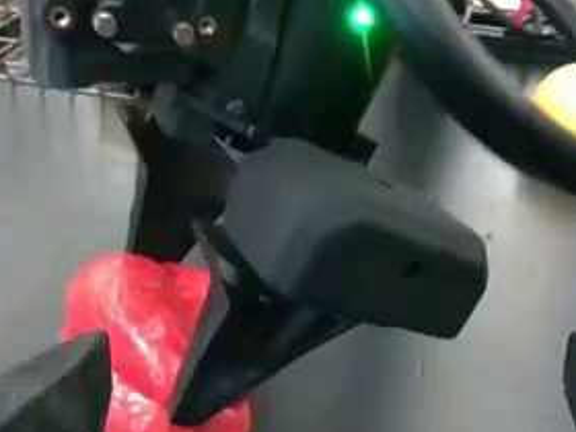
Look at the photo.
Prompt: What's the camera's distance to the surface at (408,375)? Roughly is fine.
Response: Depth: 30 centimetres.

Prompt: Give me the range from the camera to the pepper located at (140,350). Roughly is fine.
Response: Estimated at 23 centimetres.

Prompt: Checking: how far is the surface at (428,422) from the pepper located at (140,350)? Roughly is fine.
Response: Approximately 13 centimetres.

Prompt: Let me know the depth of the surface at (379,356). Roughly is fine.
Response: I'd estimate 31 centimetres.

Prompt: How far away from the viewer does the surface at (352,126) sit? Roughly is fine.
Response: Roughly 21 centimetres from the viewpoint.

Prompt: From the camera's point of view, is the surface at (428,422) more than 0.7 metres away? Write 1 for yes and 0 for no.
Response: 0

